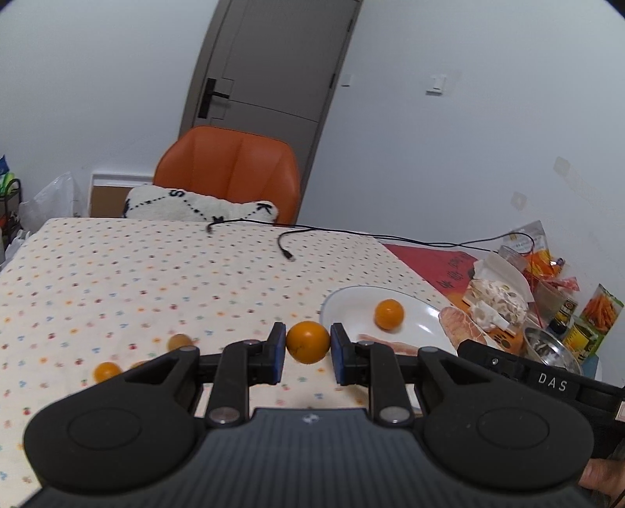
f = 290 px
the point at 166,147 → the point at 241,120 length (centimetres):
46
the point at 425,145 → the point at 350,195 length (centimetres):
53
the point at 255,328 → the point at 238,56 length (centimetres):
161
